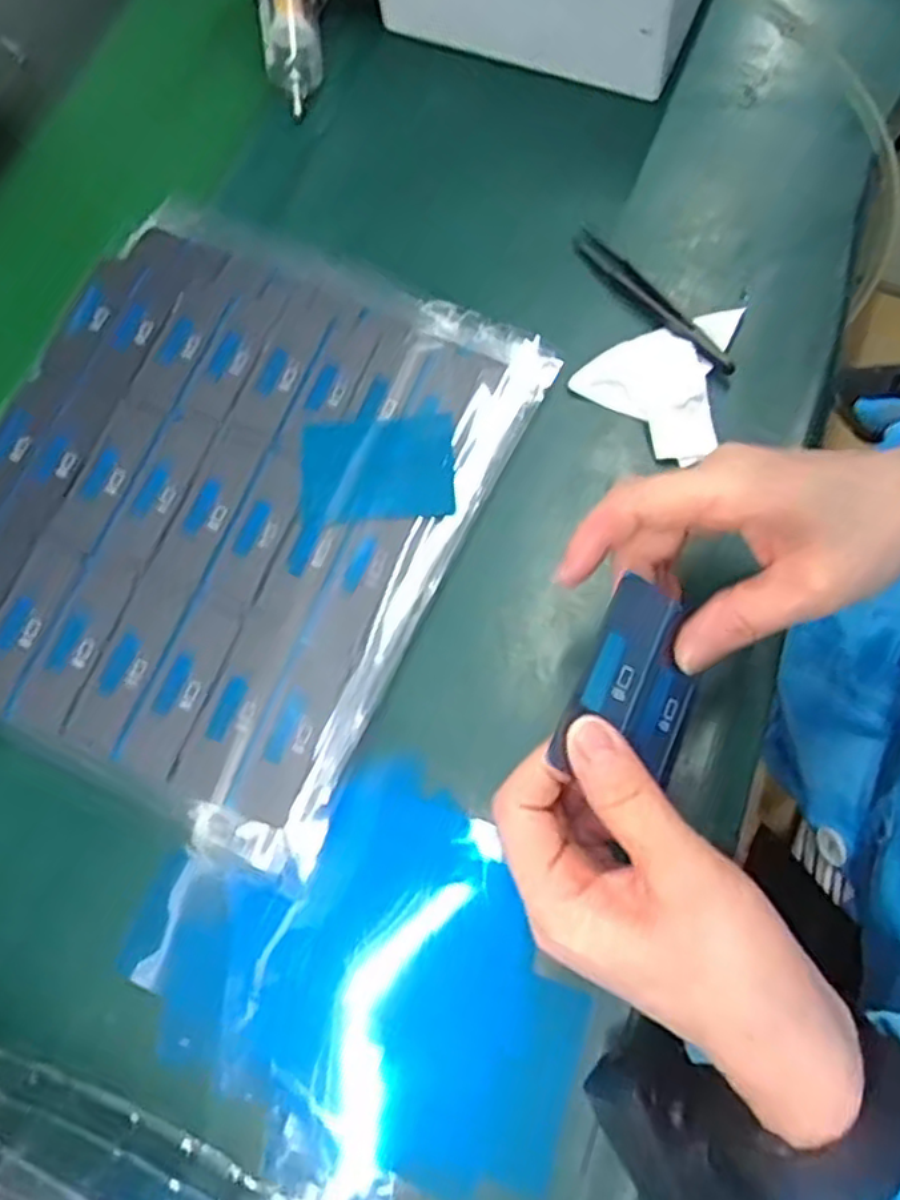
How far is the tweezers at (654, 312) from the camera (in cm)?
41.9
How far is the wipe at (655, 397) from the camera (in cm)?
40.5
